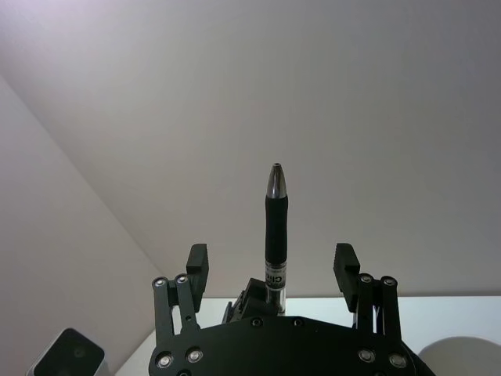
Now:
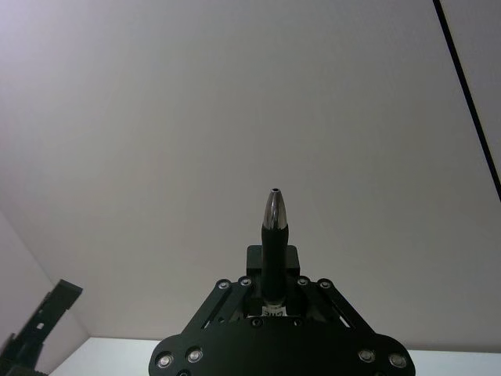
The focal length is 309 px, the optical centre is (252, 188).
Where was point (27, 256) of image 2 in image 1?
[123, 230]
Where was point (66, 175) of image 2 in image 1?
[152, 153]
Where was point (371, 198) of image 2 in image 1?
[481, 141]
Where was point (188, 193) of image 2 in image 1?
[274, 157]
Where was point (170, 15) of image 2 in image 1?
out of view
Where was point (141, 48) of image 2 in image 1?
[220, 17]
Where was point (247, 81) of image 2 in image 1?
[337, 34]
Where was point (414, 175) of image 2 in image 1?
out of view
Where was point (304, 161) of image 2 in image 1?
[401, 111]
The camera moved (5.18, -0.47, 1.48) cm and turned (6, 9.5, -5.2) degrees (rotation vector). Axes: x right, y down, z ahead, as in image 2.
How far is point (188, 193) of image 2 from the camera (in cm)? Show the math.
In image 1: (274, 157)
Lens distortion: small
Without the rotation = (274, 157) rotated by (-6, -9.5, 5.2) degrees = (224, 189)
Shift in x = 224 - 188 = 36 px
Pixels from centre = 224 - 252 = -28 px
Depth = (focal length × move right - pixels from centre × move ahead) / shift = (309 × 5.18 - (-28) × 1.48) / 36 = (1600.62 - (-41.44)) / 36 = 1642.06 / 36 = 45.6 cm
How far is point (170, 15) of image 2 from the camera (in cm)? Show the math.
In image 1: out of view, so can't triangulate
Depth by eye ≈ 34.4 cm
